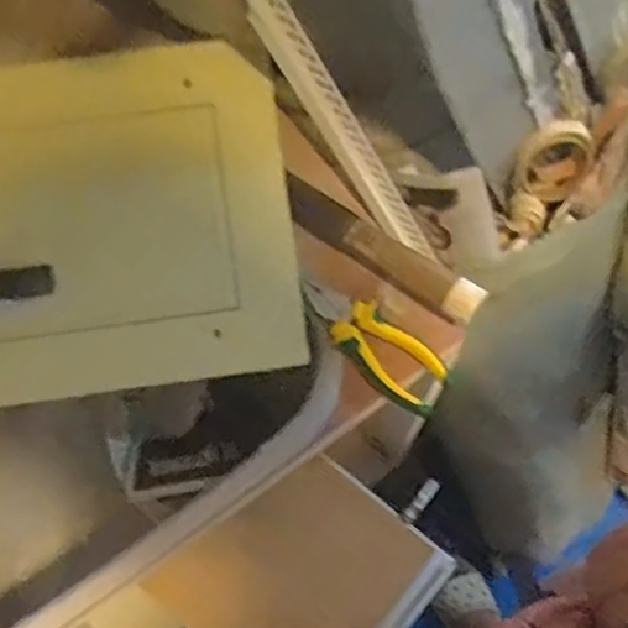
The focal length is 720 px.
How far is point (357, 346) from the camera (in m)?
0.604
